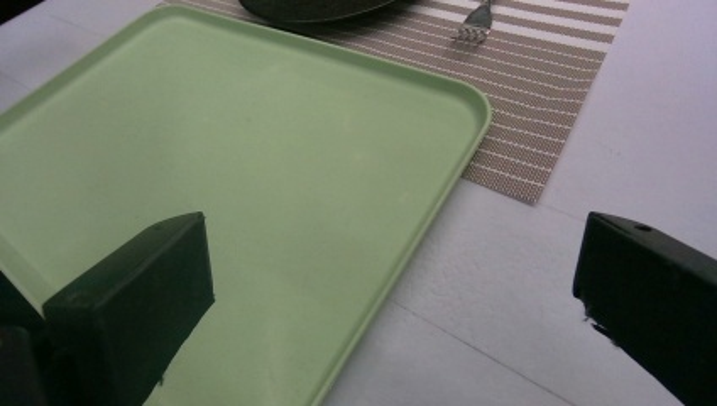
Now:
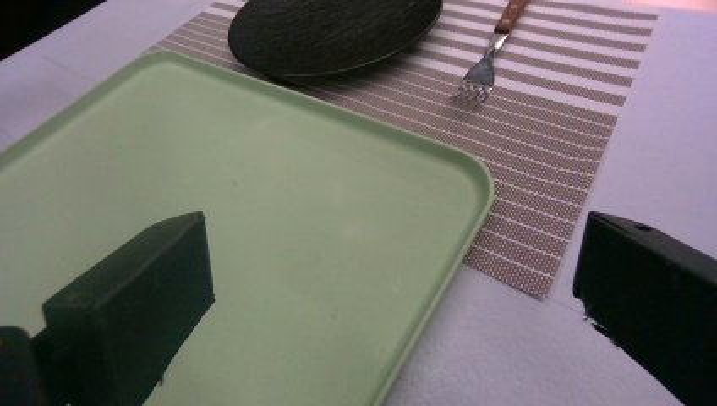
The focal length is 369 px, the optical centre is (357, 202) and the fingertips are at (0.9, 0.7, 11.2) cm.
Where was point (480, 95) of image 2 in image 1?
[479, 36]
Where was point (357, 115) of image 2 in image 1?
[363, 56]
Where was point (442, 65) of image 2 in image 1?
[442, 12]
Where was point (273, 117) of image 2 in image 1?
[282, 63]
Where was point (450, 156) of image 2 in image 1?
[451, 88]
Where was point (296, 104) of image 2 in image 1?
[303, 48]
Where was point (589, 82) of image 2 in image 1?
[580, 23]
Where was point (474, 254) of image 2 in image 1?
[472, 170]
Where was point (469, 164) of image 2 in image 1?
[468, 95]
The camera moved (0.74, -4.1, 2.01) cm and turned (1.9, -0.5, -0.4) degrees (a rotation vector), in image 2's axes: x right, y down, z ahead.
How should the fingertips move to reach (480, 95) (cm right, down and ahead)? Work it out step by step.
In image 1: (479, 36)
Lens distortion: small
Without the rotation = (479, 36) rotated by (-1.9, 0.5, 0.4) degrees = (482, 51)
Parallax in y = 51 − 95 = -44 px
Pixels from centre = 51 − 202 = -151 px
Depth = (focal length × move down − pixels from centre × move ahead) ÷ parallax = (369 × (-4.1) − (-151) × 2.01) ÷ (-44) = (-1512.9 − (-303.51)) ÷ (-44) = -1209.39 ÷ (-44) = 27.5 cm
Right of the camera = (x − centre x) × depth ÷ focal length = (480 − 357) × 27.5 ÷ 369 = 9.2 cm
Down from the camera = (y − centre y) × depth ÷ focal length = (95 − 202) × 27.5 ÷ 369 = -8.0 cm
From the fingertips = (right, down, depth) − fingertips = (9.2, -8.0, 27.5) − (0.9, 0.7, 11.2) = (8.3, -8.7, 16.3) cm
Between the fingers? no
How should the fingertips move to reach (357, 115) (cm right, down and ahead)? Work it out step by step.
In image 1: (363, 56)
Lens distortion: small
Without the rotation = (363, 56) rotated by (-1.9, 0.5, 0.4) degrees = (367, 70)
Parallax in y = 70 − 115 = -45 px
Pixels from centre = 70 − 202 = -132 px
Depth = (focal length × move down − pixels from centre × move ahead) ÷ parallax = (369 × (-4.1) − (-132) × 2.01) ÷ (-45) = (-1512.9 − (-265.32)) ÷ (-45) = -1247.58 ÷ (-45) = 27.7 cm
Right of the camera = (x − centre x) × depth ÷ focal length = (357 − 357) × 27.7 ÷ 369 = 0.0 cm
Down from the camera = (y − centre y) × depth ÷ focal length = (115 − 202) × 27.7 ÷ 369 = -6.5 cm
From the fingertips = (right, down, depth) − fingertips = (0.0, -6.5, 27.7) − (0.9, 0.7, 11.2) = (-0.9, -7.2, 16.5) cm
Between the fingers? no
